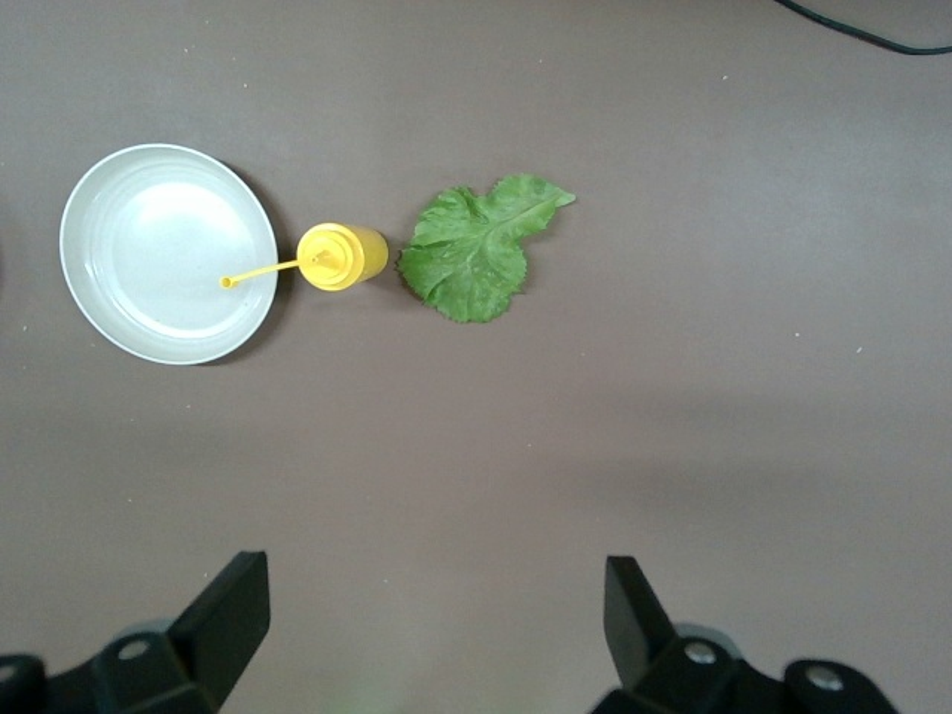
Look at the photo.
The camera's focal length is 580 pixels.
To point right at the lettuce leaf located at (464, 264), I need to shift 1 mm to the right and 104 mm up.
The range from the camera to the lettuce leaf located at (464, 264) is 533 mm.
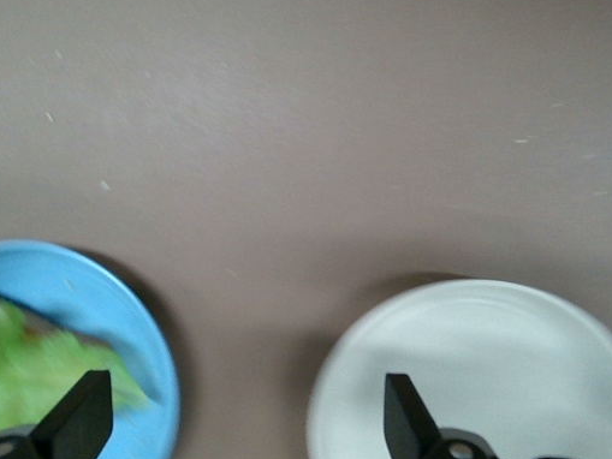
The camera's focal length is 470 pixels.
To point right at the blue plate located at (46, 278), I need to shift 147 mm to the left and 0 mm up.
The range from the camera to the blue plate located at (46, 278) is 311 mm.
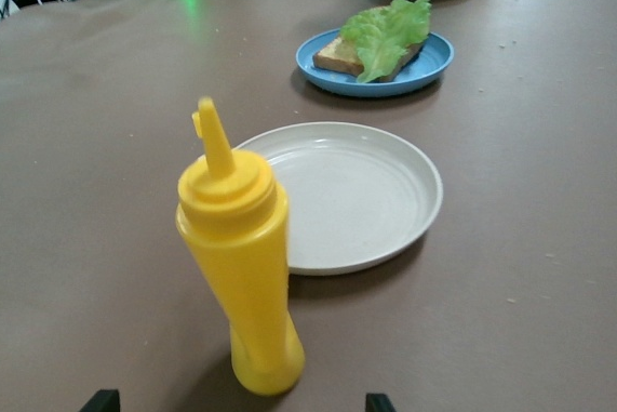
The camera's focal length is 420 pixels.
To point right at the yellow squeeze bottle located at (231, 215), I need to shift 4 mm to the left and 73 mm up.
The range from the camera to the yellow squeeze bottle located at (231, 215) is 144 mm.
